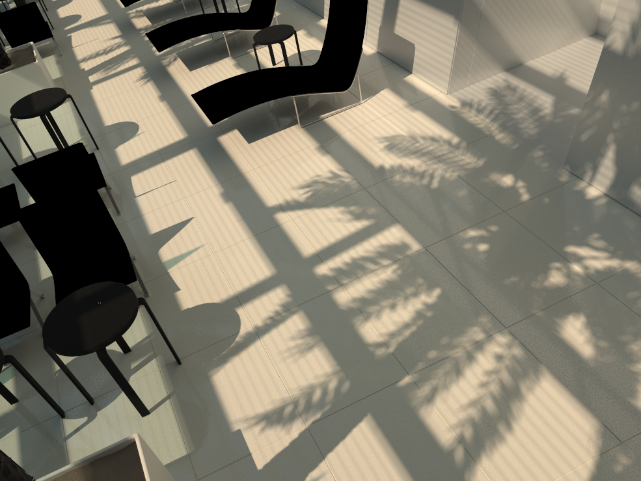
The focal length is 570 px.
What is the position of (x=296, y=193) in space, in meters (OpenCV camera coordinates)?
(-0.25, -0.47, 6.02)

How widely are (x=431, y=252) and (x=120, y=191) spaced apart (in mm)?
3774

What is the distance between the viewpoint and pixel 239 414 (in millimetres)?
3957

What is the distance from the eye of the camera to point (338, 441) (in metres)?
3.64

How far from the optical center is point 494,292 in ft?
14.6

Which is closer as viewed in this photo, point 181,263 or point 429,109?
point 181,263

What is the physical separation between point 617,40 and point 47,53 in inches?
379

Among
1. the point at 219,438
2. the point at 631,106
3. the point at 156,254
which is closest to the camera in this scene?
the point at 219,438

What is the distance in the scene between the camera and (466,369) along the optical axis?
3.92 metres

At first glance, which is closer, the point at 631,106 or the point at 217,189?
the point at 631,106

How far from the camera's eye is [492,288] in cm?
449

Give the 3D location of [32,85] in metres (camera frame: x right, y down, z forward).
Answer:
(-4.15, -2.19, 8.72)

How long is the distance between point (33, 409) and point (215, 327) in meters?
1.57

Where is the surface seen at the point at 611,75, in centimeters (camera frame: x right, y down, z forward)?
(236, -131, 492)

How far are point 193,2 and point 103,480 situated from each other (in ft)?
33.8

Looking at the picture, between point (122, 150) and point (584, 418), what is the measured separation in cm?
624

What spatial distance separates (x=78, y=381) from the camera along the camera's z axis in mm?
4178

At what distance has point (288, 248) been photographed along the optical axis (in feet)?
17.6

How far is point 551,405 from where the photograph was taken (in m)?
3.57

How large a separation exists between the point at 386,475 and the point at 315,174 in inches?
142

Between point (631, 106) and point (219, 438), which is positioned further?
point (631, 106)

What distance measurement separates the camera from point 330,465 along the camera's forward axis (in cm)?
351

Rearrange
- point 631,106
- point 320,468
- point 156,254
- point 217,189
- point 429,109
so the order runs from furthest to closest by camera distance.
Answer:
point 429,109
point 217,189
point 156,254
point 631,106
point 320,468
